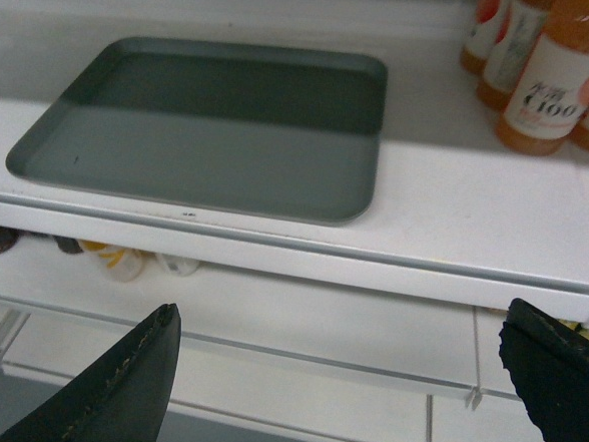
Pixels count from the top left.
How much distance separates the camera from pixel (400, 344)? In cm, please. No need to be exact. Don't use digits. Fifty-six centimetres
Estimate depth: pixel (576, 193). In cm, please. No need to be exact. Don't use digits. Thirty-five centimetres
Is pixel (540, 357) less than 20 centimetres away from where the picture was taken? Yes
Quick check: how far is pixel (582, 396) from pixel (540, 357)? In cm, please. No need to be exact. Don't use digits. One centimetre
